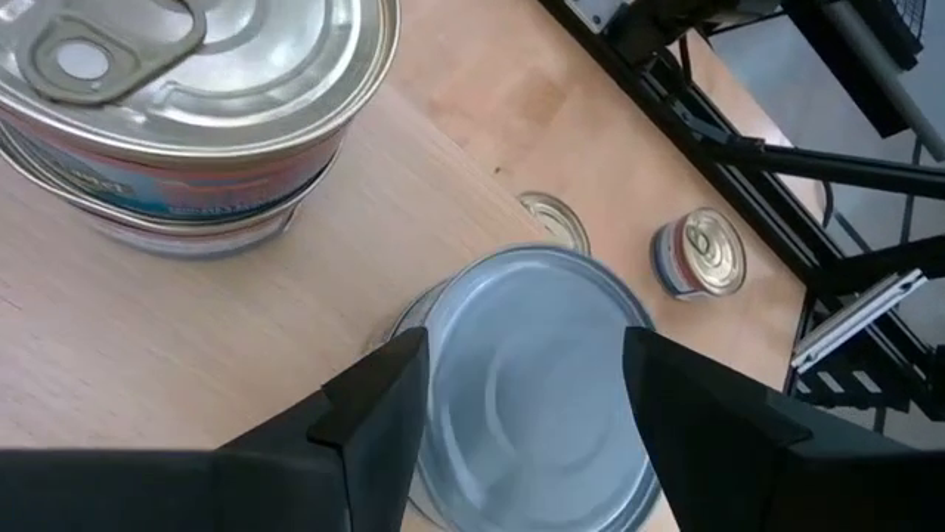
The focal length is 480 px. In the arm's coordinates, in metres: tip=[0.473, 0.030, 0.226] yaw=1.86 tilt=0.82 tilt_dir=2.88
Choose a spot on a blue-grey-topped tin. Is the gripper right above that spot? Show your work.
Blue-grey-topped tin: at (532, 386)
Spot straight below the gripper: (488, 361)
Gap right in the image ≈ 0.013 m
Gap up in the image ≈ -0.006 m
Image right, in the arm's axes = (cos(yaw), sin(yaw)) = (cos(1.86), sin(1.86)) = (-0.285, 0.958)
Image up, in the arm's axes = (-sin(yaw), cos(yaw)) = (-0.958, -0.285)
Move = gap right · image right + gap up · image up = 0.013 · (-0.285, 0.958) + (-0.006) · (-0.958, -0.285) = (0.002, 0.014) m
Target = tip + move = (0.473, 0.030) + (0.002, 0.014) = (0.475, 0.044) m
Length of the move = √(0.002² + 0.014²) = 0.014 m
Lined up (within 0.02 m)? 0.014 < 0.02, so yes
